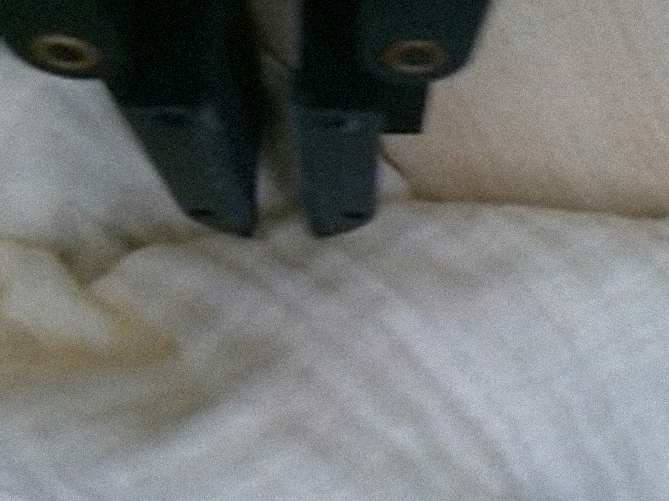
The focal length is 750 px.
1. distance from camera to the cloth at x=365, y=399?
8.6 centimeters
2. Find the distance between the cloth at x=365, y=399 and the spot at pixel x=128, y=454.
2.7 centimeters
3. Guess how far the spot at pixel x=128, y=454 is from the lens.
8.4 centimeters
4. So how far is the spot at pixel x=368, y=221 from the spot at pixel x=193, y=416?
3.0 centimeters
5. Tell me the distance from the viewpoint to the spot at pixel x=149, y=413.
8.6 centimeters
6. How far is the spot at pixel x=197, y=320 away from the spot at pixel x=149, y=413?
1.2 centimeters
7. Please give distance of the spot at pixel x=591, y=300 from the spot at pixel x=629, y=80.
3.9 centimeters
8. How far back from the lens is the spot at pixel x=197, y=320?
9.0 centimeters
